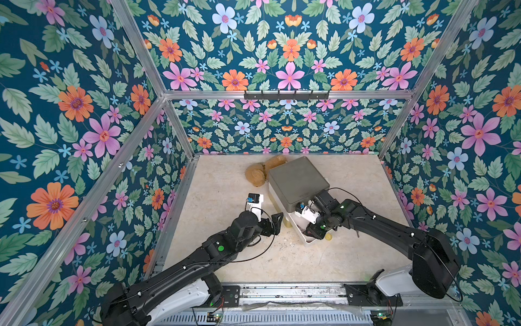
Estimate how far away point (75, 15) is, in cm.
56.1
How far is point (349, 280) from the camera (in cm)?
79.7
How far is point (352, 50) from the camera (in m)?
0.81
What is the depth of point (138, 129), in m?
0.78
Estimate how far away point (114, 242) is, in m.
0.70
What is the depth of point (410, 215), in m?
1.01
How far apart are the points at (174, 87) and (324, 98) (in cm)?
71.3
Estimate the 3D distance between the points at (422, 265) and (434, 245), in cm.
8.1
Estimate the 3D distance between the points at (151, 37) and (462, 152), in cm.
126.4
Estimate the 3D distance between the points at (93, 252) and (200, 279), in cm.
34.2
